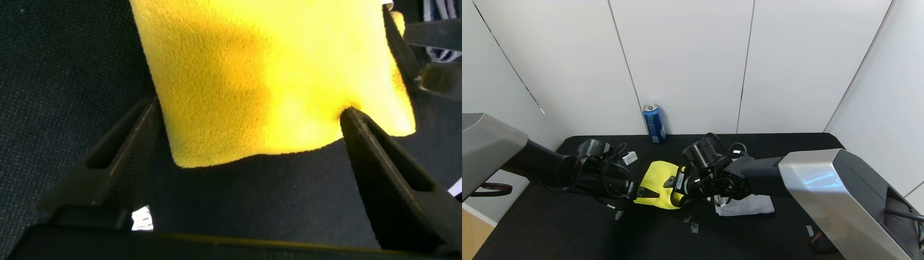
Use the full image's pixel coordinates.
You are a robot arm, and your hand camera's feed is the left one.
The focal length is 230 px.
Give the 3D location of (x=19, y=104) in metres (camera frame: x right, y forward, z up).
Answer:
(-0.093, 0.104, 0.011)

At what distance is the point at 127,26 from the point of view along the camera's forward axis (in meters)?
0.116

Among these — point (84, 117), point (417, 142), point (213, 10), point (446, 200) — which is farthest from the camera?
point (417, 142)

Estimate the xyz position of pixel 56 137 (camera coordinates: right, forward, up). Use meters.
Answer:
(-0.083, 0.113, -0.004)

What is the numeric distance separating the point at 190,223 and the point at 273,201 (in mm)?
69

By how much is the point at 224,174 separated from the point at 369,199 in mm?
91

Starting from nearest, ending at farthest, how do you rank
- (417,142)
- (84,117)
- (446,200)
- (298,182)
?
(446,200) → (84,117) → (298,182) → (417,142)

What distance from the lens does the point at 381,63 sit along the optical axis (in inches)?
4.70

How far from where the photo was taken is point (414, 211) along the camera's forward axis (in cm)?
6.7

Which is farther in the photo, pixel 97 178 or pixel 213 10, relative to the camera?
pixel 213 10

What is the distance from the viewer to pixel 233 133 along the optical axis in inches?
4.31

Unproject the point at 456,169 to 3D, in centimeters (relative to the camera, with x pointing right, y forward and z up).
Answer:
(32.4, 32.6, -5.7)

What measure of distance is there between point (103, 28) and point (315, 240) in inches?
9.34

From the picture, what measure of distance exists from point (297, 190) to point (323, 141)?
0.086 meters

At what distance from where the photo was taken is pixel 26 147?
4.26 inches

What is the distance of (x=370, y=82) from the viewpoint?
11.9cm

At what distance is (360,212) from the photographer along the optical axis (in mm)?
245

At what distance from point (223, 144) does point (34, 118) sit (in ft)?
0.293

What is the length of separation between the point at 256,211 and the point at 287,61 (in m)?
0.120

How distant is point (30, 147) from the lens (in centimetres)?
10.9

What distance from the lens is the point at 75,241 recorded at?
47 millimetres

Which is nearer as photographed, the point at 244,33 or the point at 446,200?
the point at 446,200

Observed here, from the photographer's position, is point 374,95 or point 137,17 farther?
point 374,95
